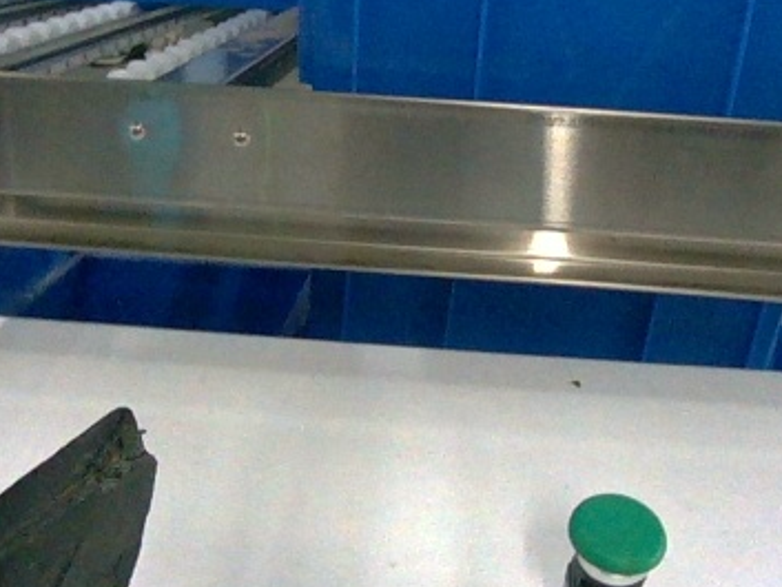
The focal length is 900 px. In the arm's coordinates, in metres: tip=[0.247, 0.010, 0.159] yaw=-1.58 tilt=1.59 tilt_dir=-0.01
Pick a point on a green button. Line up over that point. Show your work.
Green button: at (610, 585)
Going straight down, the gripper lands: below the picture
Gap right in the picture ~ 0.060 m
Gap up in the picture ~ 0.153 m
Picture right, in the arm's axes = (cos(yaw), sin(yaw)) = (cos(-1.58), sin(-1.58)) = (-0.009, -1.000)
Picture up, in the arm's axes = (-sin(yaw), cos(yaw)) = (1.000, -0.009)
Move = gap right * picture right + gap up * picture up = 0.060 * (-0.009, -1.000) + 0.153 * (1.000, -0.009) = (0.152, -0.061) m
Goal = tip + move = (0.247, 0.010) + (0.152, -0.061) = (0.399, -0.051) m
Length of the move = sqrt(0.152**2 + (-0.061)**2) = 0.164 m
Already lined up (within 0.02 m)? 0.164 >= 0.02, so no
